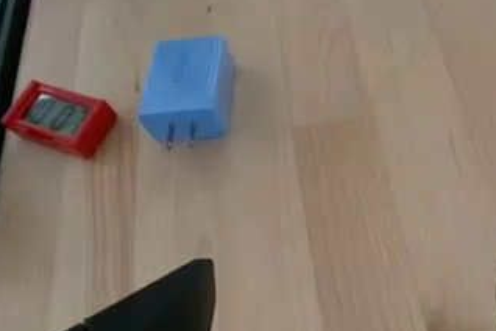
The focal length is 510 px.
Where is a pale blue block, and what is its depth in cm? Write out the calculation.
Location: (191, 71)
Endpoints: (186, 39), (186, 139)
Size in the image = 139 - 39 = 100 px
True size ≈ 6.0 cm
Distance from the camera = focal length · true size / size in the image = 510 · 6.0 / 100 = 30.6 cm
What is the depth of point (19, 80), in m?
0.352
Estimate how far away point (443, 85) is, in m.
0.288
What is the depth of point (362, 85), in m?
0.298
